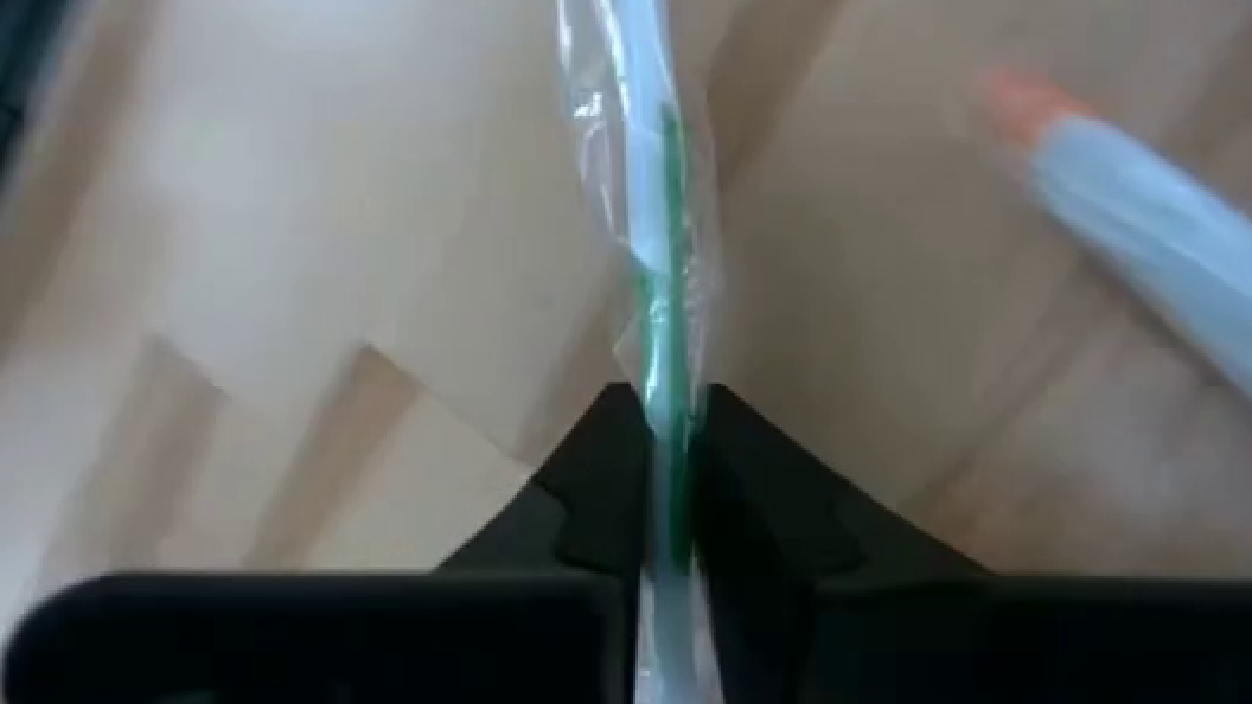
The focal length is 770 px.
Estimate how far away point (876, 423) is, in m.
0.107
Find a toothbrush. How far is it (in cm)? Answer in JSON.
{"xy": [1234, 290], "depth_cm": 9.0}
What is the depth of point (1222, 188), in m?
0.094
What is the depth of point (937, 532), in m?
0.104
